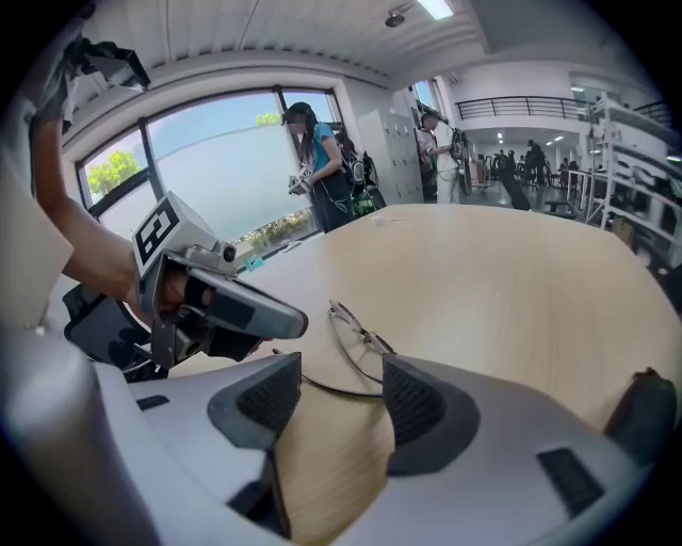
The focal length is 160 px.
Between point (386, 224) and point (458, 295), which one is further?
point (386, 224)

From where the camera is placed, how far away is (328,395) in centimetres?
13.4

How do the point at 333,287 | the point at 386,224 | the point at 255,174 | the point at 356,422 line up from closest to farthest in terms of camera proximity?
1. the point at 356,422
2. the point at 333,287
3. the point at 386,224
4. the point at 255,174

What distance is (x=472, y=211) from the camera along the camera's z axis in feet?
1.442

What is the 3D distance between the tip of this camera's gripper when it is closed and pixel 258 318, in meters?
0.059

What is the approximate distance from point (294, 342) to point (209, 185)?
216.0 centimetres

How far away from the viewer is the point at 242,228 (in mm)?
1790

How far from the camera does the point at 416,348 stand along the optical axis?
152 millimetres

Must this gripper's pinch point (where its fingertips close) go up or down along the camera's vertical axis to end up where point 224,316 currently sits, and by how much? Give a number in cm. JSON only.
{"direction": "up", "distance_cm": 2.3}

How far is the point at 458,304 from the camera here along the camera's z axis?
178 mm

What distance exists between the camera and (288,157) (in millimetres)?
1818

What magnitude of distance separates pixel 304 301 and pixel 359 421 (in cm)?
21.0

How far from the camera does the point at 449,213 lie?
0.470 metres

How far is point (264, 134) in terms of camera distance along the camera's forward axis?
1.538 meters

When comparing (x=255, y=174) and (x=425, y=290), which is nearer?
(x=425, y=290)

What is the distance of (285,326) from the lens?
0.399 feet

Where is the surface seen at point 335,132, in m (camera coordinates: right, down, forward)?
(-0.066, -2.188, 1.987)

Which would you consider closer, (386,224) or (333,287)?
(333,287)

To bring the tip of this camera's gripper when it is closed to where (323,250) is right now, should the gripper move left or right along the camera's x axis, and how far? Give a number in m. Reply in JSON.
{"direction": "left", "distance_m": 0.041}

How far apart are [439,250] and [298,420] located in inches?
14.03

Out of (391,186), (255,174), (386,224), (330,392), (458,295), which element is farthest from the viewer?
(391,186)

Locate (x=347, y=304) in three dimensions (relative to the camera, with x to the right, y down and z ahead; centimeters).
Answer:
(1.3, 4.4, 24.4)

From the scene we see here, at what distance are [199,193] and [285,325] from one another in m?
2.185

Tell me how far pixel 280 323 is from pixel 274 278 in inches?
12.48

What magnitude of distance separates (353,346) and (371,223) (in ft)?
1.639

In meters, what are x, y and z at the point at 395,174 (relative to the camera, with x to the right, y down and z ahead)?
(0.786, -1.416, 1.964)

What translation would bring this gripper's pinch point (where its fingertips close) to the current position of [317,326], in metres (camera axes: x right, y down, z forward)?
(-0.025, 0.019, 0.115)
